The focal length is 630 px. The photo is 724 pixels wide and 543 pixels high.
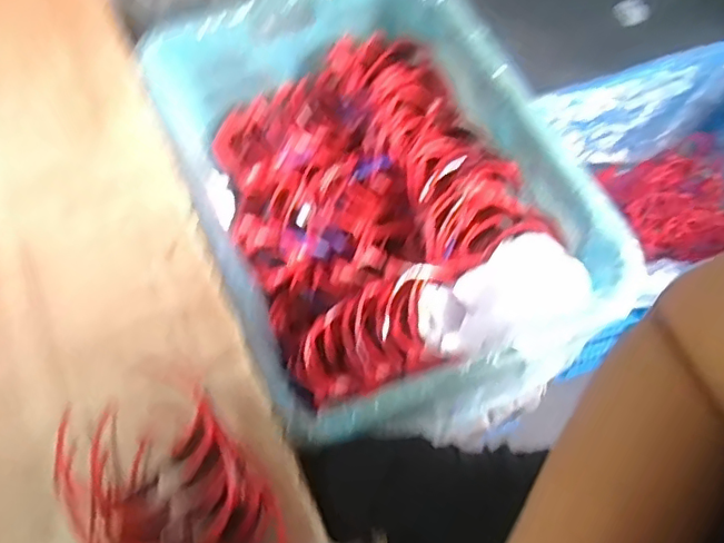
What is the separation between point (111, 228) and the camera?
78.2 centimetres

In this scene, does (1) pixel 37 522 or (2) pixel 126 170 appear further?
(2) pixel 126 170

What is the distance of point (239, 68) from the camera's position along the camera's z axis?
1070 millimetres

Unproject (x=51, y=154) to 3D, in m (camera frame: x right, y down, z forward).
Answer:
(-0.377, -0.139, 0.834)

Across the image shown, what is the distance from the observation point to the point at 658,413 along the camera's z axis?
292 mm

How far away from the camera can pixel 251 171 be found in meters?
1.015

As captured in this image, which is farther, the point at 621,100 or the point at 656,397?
the point at 621,100

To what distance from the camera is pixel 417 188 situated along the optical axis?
927 millimetres

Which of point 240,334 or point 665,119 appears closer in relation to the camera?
point 240,334

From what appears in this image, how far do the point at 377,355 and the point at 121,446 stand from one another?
0.289m

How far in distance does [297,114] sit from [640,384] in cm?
90.3

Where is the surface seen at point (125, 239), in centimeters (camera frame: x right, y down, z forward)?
(-27.2, -3.2, 77.0)

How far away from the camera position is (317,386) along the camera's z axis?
2.404 feet

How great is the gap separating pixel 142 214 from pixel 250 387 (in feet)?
0.923

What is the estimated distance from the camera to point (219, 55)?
41.15 inches

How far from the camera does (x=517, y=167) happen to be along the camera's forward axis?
0.863 meters

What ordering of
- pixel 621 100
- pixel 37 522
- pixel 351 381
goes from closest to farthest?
1. pixel 37 522
2. pixel 351 381
3. pixel 621 100

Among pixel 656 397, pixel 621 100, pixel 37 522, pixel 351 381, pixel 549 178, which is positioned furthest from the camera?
pixel 621 100

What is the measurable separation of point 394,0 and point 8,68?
0.550m

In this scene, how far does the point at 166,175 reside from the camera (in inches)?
31.66

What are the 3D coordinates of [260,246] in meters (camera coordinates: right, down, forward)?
(-0.142, -0.032, 0.937)

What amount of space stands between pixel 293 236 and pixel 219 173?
0.648 ft

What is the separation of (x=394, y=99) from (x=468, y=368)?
48.4cm
